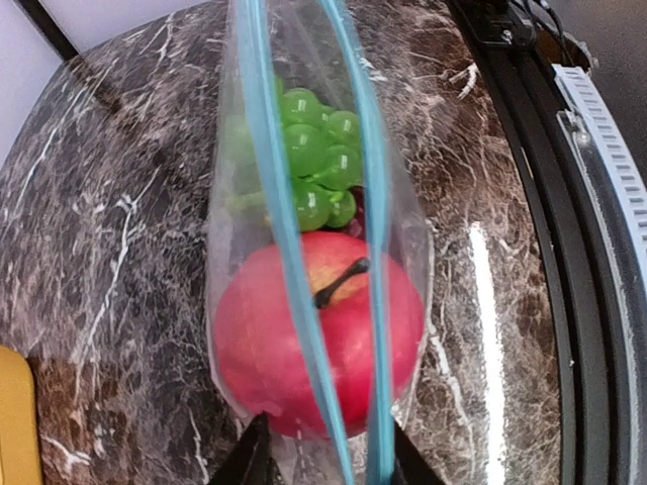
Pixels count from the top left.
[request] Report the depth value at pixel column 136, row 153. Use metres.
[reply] 0.321 m
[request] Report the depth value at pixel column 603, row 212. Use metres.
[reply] 0.200 m
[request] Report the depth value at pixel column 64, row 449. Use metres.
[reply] 0.209 m
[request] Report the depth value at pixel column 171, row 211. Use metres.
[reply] 0.278 m
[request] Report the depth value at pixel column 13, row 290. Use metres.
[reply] 0.290 m
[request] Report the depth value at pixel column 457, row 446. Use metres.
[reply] 0.169 m
